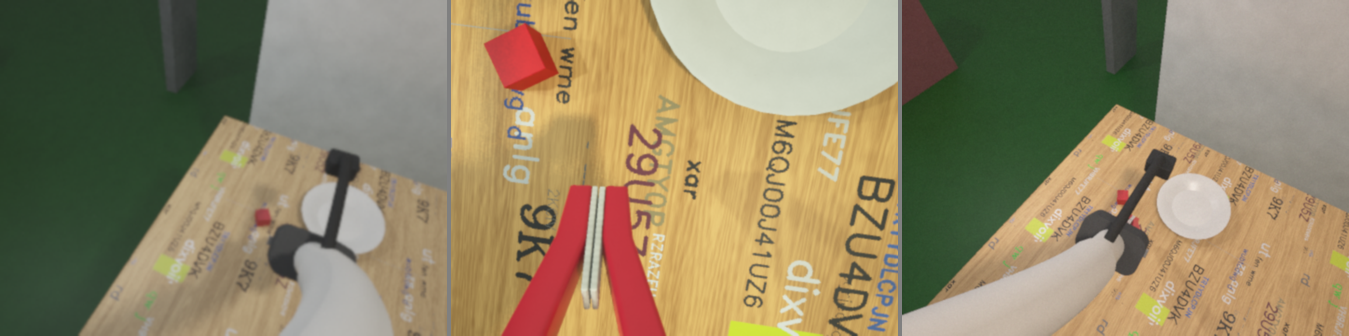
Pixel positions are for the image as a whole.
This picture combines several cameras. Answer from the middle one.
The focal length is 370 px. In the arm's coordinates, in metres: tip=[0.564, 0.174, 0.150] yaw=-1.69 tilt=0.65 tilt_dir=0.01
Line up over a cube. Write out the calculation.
Cube: at (521, 58)
Spot straight below the gripper: (622, 169)
Offset right in the picture ≈ -0.049 m
Offset up in the picture ≈ 0.058 m
Picture right, in the arm's axes = (cos(yaw), sin(yaw)) = (cos(-1.69), sin(-1.69)) = (-0.119, -0.993)
Picture up, in the arm's axes = (-sin(yaw), cos(yaw)) = (0.993, -0.119)
Move = offset right * picture right + offset up * picture up = -0.049 * (-0.119, -0.993) + 0.058 * (0.993, -0.119) = (0.063, 0.042) m
Target = tip + move = (0.564, 0.174) + (0.063, 0.042) = (0.627, 0.216) m
Length of the move = sqrt(0.063^2 + 0.042^2) = 0.076 m
Lined up before the move (within 0.02 m)? 0.076 >= 0.02, so no
